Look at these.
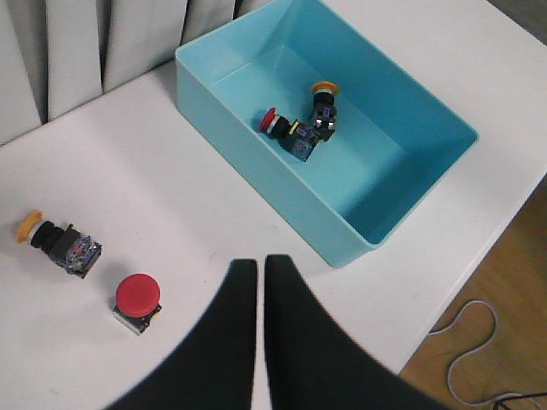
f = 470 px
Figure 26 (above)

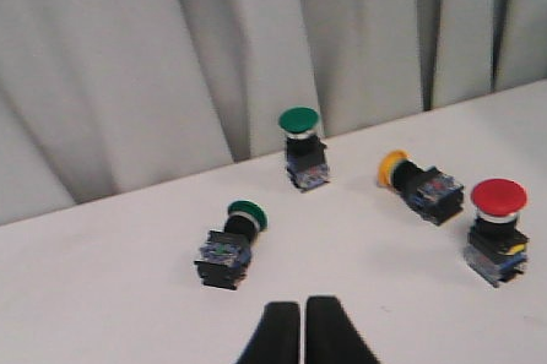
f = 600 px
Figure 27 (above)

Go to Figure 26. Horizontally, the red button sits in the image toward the left.
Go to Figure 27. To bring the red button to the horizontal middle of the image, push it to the left.
